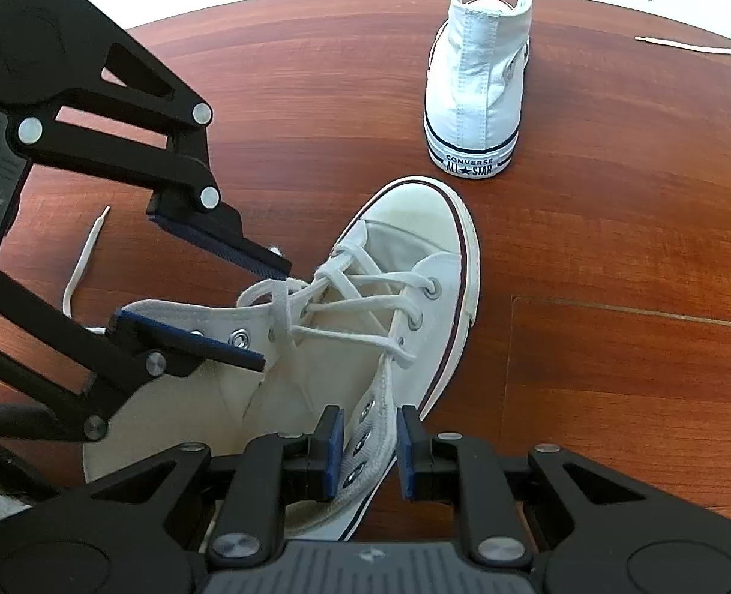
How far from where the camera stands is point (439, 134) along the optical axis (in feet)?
0.974

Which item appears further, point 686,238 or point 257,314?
point 686,238

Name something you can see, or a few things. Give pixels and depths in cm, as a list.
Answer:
- half-laced shoe [403,293]: 19.6 cm
- wooden table [643,257]: 26.5 cm

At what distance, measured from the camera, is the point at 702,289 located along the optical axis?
246mm

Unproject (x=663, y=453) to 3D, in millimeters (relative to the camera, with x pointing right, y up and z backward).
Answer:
(168, -88, -203)

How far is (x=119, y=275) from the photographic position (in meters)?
0.325

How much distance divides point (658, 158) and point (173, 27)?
2.217 feet

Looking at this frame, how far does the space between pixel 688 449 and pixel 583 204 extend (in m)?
0.181

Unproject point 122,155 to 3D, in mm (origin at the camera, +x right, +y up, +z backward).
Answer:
(-68, 40, -108)

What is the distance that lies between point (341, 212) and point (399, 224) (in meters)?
0.104

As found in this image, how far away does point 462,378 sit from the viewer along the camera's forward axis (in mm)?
245

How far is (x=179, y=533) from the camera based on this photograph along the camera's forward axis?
0.210ft

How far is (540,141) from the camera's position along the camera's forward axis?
0.328m

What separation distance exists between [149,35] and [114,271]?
0.490m

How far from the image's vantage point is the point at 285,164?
0.352 m

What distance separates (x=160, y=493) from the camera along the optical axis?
0.067 meters

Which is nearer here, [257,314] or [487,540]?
[487,540]

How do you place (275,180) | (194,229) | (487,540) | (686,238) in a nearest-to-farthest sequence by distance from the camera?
(487,540) → (194,229) → (686,238) → (275,180)
